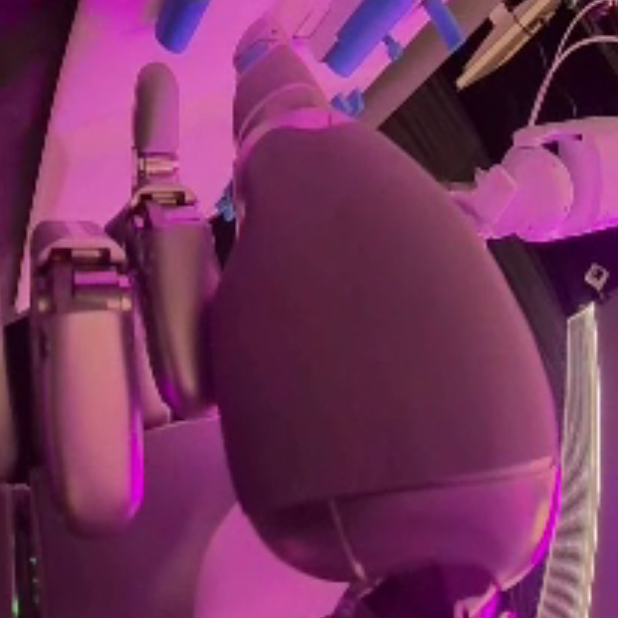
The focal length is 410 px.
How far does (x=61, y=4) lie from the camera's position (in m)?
0.091

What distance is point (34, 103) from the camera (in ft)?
0.385

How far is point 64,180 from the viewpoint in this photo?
0.554 feet

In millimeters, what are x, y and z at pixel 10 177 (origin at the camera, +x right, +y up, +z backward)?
(-133, 41, -142)

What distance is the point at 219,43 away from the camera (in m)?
0.164

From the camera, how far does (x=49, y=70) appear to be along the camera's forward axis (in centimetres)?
11.0

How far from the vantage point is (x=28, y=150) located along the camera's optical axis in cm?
13.7

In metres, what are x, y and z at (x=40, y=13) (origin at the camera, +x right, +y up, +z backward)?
(-0.081, 0.069, -0.088)

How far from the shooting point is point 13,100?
10.8 centimetres

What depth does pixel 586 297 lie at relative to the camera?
2.713 m

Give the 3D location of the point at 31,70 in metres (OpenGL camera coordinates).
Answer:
(-0.095, 0.062, -0.104)

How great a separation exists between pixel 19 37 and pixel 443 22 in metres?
0.298

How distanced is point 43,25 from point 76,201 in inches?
4.39

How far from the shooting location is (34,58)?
0.330 ft
